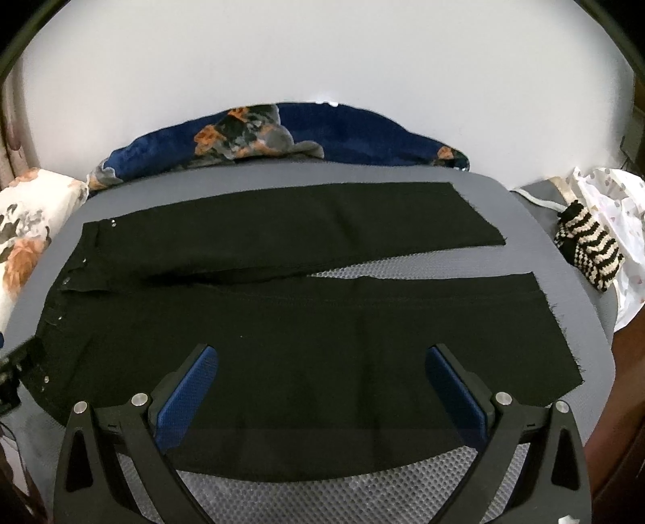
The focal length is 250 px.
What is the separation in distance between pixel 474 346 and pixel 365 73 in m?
0.581

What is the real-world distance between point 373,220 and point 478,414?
321 mm

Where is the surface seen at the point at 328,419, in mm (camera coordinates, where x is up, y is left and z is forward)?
(-118, -5, 177)

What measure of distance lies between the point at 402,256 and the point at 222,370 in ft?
0.818

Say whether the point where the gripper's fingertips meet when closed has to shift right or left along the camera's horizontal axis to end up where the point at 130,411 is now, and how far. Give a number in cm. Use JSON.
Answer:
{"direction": "left", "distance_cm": 6.5}

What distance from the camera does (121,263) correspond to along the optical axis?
10.24 inches

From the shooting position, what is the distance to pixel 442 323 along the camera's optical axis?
240 millimetres

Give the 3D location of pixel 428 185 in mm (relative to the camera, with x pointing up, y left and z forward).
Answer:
(177, -215, 446)

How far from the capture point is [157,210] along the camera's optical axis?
37.3 centimetres

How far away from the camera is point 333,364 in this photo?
211 millimetres

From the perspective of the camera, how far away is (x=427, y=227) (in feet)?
1.146

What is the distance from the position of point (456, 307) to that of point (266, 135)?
464mm

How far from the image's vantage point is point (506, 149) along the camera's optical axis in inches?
21.17

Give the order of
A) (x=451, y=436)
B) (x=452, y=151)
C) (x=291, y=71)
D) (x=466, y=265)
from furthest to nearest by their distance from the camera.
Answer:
(x=452, y=151) → (x=291, y=71) → (x=466, y=265) → (x=451, y=436)

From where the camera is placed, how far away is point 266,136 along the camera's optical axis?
0.451 metres

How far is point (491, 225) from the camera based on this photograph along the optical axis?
368 millimetres

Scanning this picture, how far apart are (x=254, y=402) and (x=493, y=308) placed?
285mm

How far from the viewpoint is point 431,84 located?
1.429 feet

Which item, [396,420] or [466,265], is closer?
[396,420]

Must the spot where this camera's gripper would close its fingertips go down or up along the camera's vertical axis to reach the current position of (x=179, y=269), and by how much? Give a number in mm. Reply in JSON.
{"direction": "up", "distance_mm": 41}

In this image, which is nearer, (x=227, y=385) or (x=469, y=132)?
(x=227, y=385)

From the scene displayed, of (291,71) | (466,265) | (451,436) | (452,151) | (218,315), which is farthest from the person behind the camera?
(452,151)

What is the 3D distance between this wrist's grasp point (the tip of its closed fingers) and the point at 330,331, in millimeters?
106

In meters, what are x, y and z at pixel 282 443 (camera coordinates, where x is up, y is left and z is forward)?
(-0.135, 0.031, 0.162)

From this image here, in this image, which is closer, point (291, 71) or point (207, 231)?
point (207, 231)

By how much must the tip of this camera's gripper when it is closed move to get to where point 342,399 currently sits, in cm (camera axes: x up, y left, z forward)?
(-6.9, -1.6, 6.0)

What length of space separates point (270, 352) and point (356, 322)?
0.290ft
